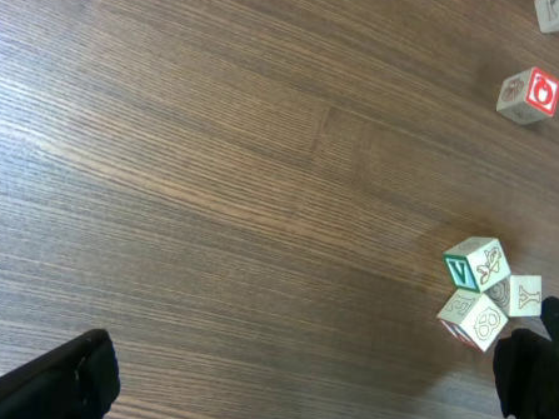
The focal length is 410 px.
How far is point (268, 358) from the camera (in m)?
0.266
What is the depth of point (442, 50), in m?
0.317
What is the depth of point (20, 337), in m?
0.225
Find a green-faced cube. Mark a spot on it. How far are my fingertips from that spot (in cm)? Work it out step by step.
Where the fingertips would meet: pixel (307, 351), depth ≈ 9.5 cm
Green-faced cube: pixel (477, 263), depth ≈ 28.3 cm
Ahead = object depth − fingertip depth = 28.3 − 9.5 = 18.8 cm
Right of the fingertips ≈ 11.6 cm
Down from the fingertips ≈ 0.5 cm
Straight-line distance = √(ahead² + right² + down²) = √(18.8² + 11.6² + 0.5²) = 22.1 cm
